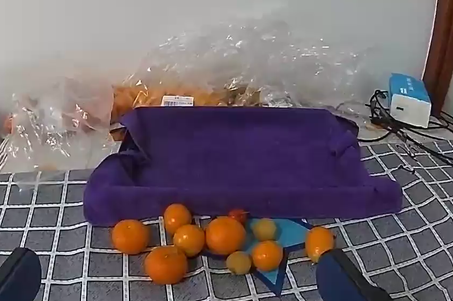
To place the rough orange at pixel (x=165, y=264) at the purple towel at pixel (x=270, y=163), which direction across the image would it travel, left or right?
A: left
B: right
B
Would the gripper, opening to 3 inches, be wide enough for the round mandarin at pixel (x=130, y=235)?
A: Yes
B: No
A
Robot gripper fingers open to 4 inches: is the rough orange at pixel (x=165, y=264) narrow enough to fit between them?
A: No
B: Yes
B
